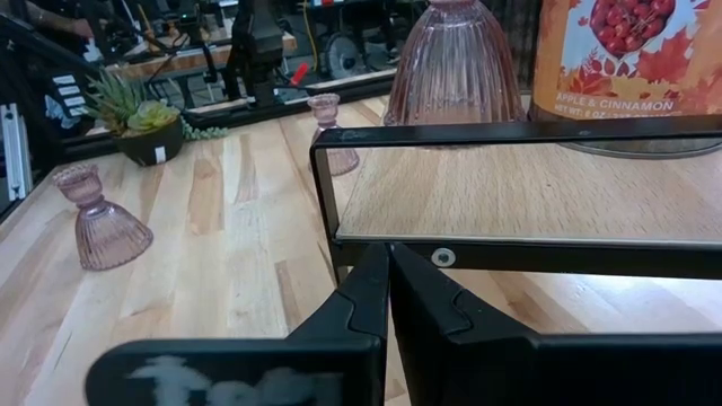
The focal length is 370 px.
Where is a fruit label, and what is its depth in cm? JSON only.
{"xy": [630, 51], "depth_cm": 12.2}
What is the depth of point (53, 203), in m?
0.498
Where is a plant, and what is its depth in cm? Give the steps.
Location: (119, 97)
Opposite edges: (99, 118), (123, 78)
Size in the image = sqrt((123 - 99)^2 + (118 - 78)^2) = 47 px
Physical size: about 7.2 cm
Depth = focal length * physical size / size in the image = 370 * 7.2 / 47 = 56.7 cm
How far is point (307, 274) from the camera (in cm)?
32.0
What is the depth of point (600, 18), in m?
0.123
